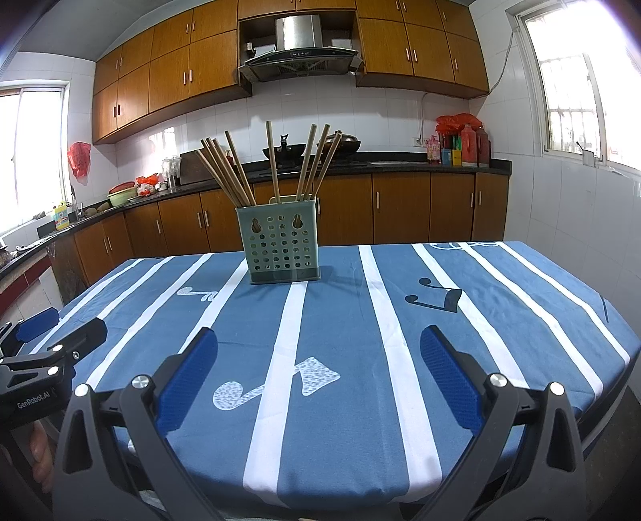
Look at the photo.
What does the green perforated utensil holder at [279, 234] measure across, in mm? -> 128 mm
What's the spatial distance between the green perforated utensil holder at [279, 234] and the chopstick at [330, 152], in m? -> 0.156 m
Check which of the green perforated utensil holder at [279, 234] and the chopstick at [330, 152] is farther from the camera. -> the green perforated utensil holder
